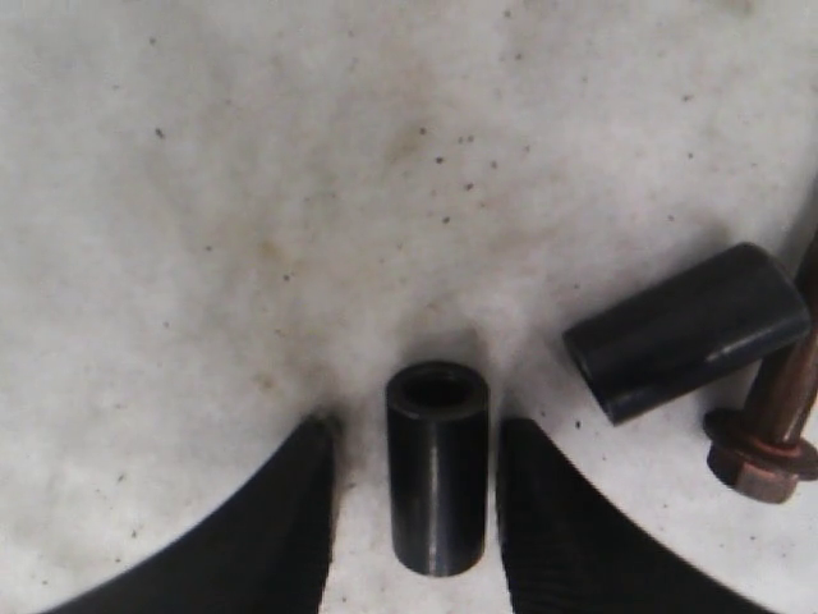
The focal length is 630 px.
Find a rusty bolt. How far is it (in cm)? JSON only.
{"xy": [767, 436], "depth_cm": 11.2}
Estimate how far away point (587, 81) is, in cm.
9.7
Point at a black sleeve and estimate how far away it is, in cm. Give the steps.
Position in the image: (437, 467)
Opposite edges: (437, 361), (437, 576)
Size in pixels = 576 - 361 = 215 px
Physical size ≈ 3.8 cm
Distance = focal length × physical size / size in pixels = 630 × 3.8 / 215 = 11.1 cm
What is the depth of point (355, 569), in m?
0.133
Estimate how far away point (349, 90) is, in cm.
9.4
